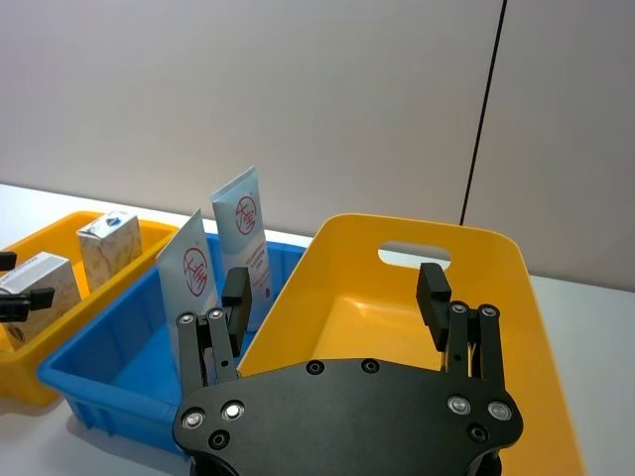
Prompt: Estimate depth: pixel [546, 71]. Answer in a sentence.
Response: The distance between the camera and pixel [546, 71] comes out to 42.2 cm.

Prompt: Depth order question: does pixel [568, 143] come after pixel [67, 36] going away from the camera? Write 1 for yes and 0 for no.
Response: 0

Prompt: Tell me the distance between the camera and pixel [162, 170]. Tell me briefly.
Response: The z-distance from the camera to pixel [162, 170] is 66.8 cm.

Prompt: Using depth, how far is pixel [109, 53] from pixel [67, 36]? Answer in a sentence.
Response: In the real scene, pixel [109, 53] and pixel [67, 36] are separated by 7.5 cm, point to point.

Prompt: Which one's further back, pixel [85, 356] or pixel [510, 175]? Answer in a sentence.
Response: Given pixel [85, 356] and pixel [510, 175], the farther one from the lens is pixel [510, 175].

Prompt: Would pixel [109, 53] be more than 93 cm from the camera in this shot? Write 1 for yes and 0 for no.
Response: 0

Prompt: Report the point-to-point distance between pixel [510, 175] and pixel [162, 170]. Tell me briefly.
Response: The distance separating pixel [510, 175] and pixel [162, 170] is roughly 54.3 cm.

